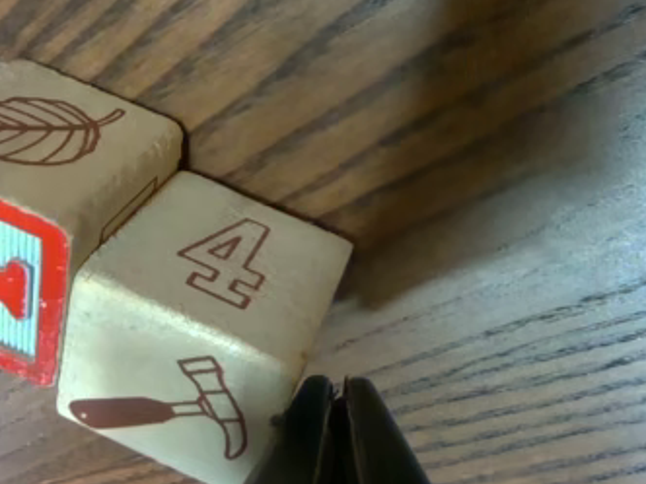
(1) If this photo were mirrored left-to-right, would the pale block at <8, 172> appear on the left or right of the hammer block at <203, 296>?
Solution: right
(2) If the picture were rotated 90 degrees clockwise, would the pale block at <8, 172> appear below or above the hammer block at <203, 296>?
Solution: above
